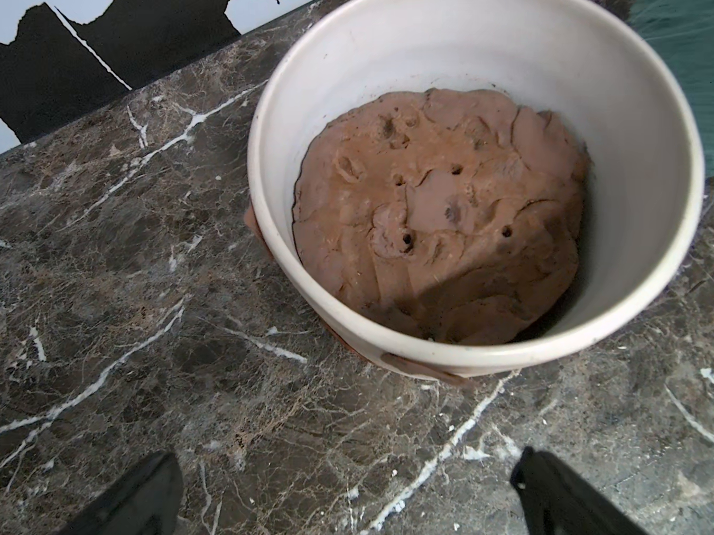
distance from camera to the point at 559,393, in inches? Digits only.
11.2

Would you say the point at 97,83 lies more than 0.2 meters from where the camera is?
yes

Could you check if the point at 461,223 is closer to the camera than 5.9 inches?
no

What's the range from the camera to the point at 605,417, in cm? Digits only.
27.5

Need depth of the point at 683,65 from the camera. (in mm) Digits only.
189

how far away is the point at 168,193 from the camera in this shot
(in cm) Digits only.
38.4

